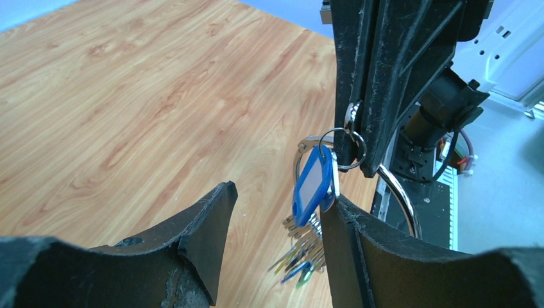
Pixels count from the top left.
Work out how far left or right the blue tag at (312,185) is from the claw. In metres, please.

About 0.016 metres to the right, I think.

